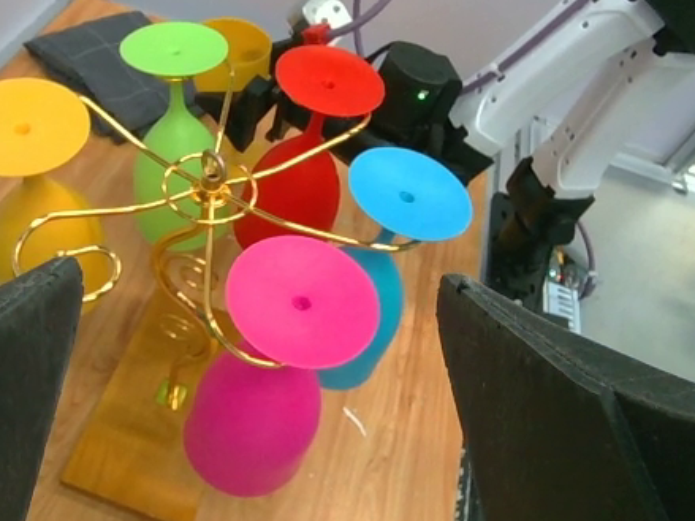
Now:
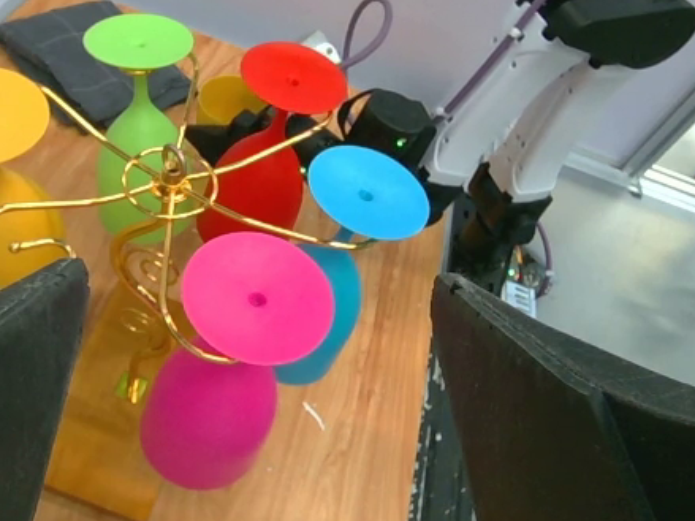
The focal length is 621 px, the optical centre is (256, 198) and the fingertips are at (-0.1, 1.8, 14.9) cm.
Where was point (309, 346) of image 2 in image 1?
[355, 350]
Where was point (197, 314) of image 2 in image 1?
[242, 318]
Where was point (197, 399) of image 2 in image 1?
[239, 405]
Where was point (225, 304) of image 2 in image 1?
[269, 309]
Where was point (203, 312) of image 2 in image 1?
[248, 317]
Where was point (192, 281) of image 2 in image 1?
[236, 285]
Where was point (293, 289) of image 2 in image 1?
[337, 292]
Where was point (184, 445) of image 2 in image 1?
[227, 452]
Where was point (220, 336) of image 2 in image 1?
[266, 340]
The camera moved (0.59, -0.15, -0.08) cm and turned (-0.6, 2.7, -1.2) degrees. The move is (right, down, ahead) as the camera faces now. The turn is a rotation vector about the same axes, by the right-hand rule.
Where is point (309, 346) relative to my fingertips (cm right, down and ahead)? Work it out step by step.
Same point in image 1: (355, 350)
Lens distortion: small
With the camera's turn undone = (355, 350) rotated by (0.6, -2.7, 1.2) degrees = (322, 344)
Shift in x = 322 − 309 = 13 px
Pixels from centre = 322 − 256 = 66 px
Depth = (focal length × move right − pixels from centre × move ahead) ÷ shift = (621 × 0.59 − 66 × (-0.08)) ÷ 13 = (366.39 − (-5.28)) ÷ 13 = 371.67 ÷ 13 = 28.6 cm
Right of the camera = (x − centre x) × depth ÷ focal length = (309 − 256) × 28.6 ÷ 621 = 2.4 cm
Down from the camera = (y − centre y) × depth ÷ focal length = (346 − 198) × 28.6 ÷ 621 = 6.8 cm
From the fingertips = (right, down, depth) − fingertips = (2.4, 6.8, 28.6) − (-0.1, 1.8, 14.9) = (2.5, 5.0, 13.7) cm
If I closed now, would that point be between the fingertips? no
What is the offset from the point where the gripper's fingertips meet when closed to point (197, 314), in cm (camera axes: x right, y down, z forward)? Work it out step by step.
Same point in image 1: (242, 318)
Lens distortion: small
With the camera's turn undone = (242, 318) rotated by (0.6, -2.7, 1.2) degrees = (210, 311)
Shift in x = 210 − 197 = 13 px
Pixels from centre = 210 − 256 = -46 px
Depth = (focal length × move right − pixels from centre × move ahead) ÷ shift = (621 × 0.59 − (-46) × (-0.08)) ÷ 13 = (366.39 − 3.68) ÷ 13 = 362.71 ÷ 13 = 27.9 cm
Right of the camera = (x − centre x) × depth ÷ focal length = (197 − 256) × 27.9 ÷ 621 = -2.7 cm
Down from the camera = (y − centre y) × depth ÷ focal length = (314 − 198) × 27.9 ÷ 621 = 5.2 cm
From the fingertips = (right, down, depth) − fingertips = (-2.7, 5.2, 27.9) − (-0.1, 1.8, 14.9) = (-2.6, 3.4, 13.0) cm
If I closed now, would that point be between the fingertips? no
